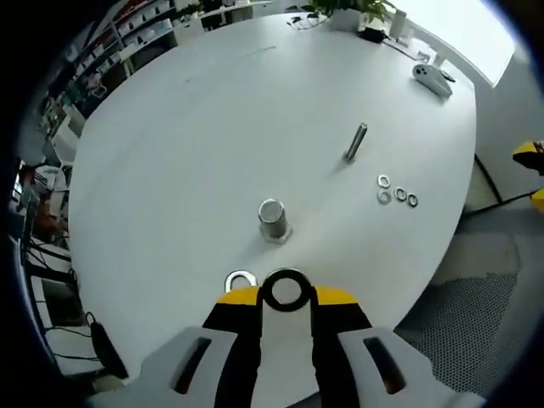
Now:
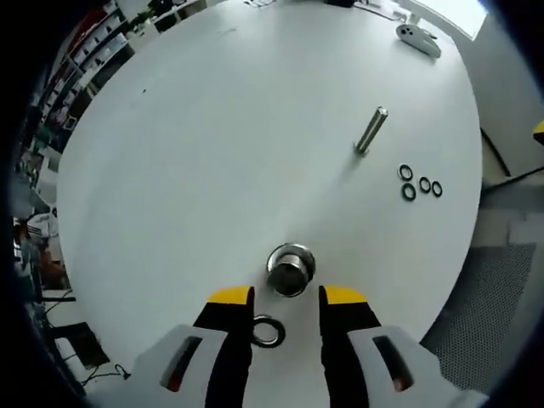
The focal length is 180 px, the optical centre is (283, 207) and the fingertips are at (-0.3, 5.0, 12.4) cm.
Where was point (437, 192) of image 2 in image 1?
[412, 203]
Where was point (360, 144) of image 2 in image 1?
[349, 153]
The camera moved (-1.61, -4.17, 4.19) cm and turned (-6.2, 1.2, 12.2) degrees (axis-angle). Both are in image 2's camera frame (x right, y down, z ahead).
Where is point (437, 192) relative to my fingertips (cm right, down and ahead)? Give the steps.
Same point in image 1: (412, 203)
Lens distortion: too large to triangulate
Estimated depth ≈ 14.8 cm
Right of the camera ≈ 17.4 cm
Down from the camera ≈ -1.7 cm
From the fingertips = (right, down, depth) − fingertips = (17.4, -1.7, 14.8) − (-0.3, 5.0, 12.4) = (17.7, -6.7, 2.4) cm
Between the fingers? no
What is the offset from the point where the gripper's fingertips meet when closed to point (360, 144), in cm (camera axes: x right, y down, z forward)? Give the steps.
Same point in image 1: (349, 153)
Lens distortion: too large to triangulate
Estimated depth ≈ 15.1 cm
Right of the camera ≈ 7.3 cm
Down from the camera ≈ -5.9 cm
From the fingertips = (right, down, depth) − fingertips = (7.3, -5.9, 15.1) − (-0.3, 5.0, 12.4) = (7.6, -10.9, 2.7) cm
Between the fingers? no
